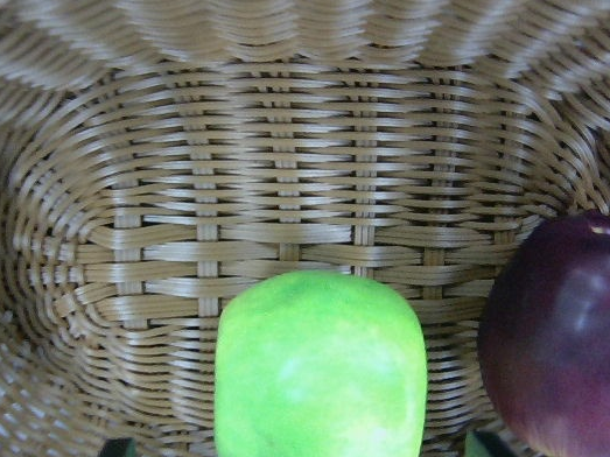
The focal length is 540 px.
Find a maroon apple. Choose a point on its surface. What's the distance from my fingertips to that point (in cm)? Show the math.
Where the fingertips would meet: pixel (298, 448), depth ≈ 16.0 cm
Maroon apple: pixel (554, 321), depth ≈ 18.2 cm
Forward = object depth − fingertip depth = 18.2 − 16.0 = 2.2 cm
Right of the fingertips ≈ 8.8 cm
Down from the fingertips ≈ -3.5 cm
Distance = √(forward² + right² + down²) = √(2.2² + 8.8² + (-3.5)²) = 9.7 cm
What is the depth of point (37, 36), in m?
0.167
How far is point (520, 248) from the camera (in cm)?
20.6
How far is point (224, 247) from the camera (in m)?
0.224
